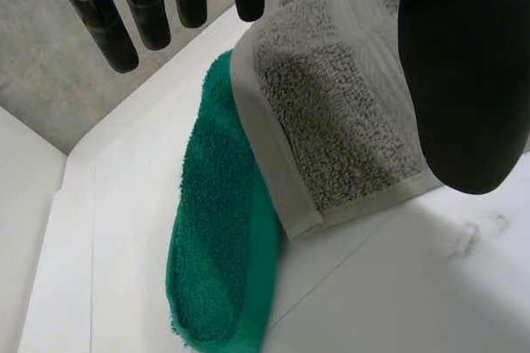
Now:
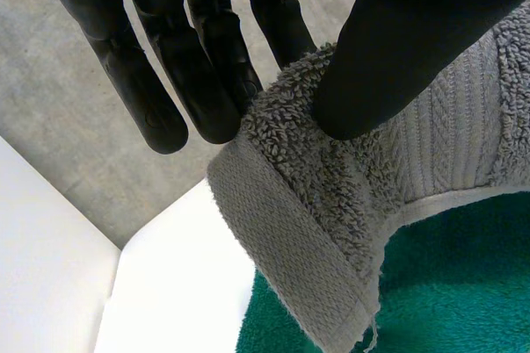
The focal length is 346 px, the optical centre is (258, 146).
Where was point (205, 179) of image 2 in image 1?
[153, 76]
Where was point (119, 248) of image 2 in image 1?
[66, 154]
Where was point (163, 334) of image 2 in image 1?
[114, 204]
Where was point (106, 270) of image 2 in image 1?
[53, 171]
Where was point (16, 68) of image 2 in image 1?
out of view
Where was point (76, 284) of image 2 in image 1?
[17, 179]
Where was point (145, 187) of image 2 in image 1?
[86, 88]
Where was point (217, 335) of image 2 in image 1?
[168, 189]
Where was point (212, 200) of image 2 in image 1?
[159, 91]
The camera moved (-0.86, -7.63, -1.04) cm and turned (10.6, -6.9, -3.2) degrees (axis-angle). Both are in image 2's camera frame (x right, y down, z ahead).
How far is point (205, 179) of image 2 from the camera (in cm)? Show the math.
Match in image 1: (153, 76)
Lens distortion: small
Without the rotation = (153, 76) rotated by (-10.6, 6.9, 3.2) degrees = (201, 138)
Parallax in y = 138 - 179 = -41 px
Pixels from centre = 138 - 146 = -8 px
Depth = (focal length * move down - pixels from centre * move ahead) / parallax = (346 * (-7.63) - (-8) * (-1.04)) / (-41) = (-2639.98 - 8.32) / (-41) = -2648.3 / (-41) = 64.6 cm
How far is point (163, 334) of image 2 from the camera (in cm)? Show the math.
Match in image 1: (114, 204)
Lens distortion: small
Without the rotation = (114, 204) rotated by (-10.6, 6.9, 3.2) degrees = (151, 261)
Parallax in y = 261 - 334 = -73 px
Pixels from centre = 261 - 146 = 115 px
Depth = (focal length * move down - pixels from centre * move ahead) / parallax = (346 * (-7.63) - 115 * (-1.04)) / (-73) = (-2639.98 - (-119.6)) / (-73) = -2520.38 / (-73) = 34.5 cm
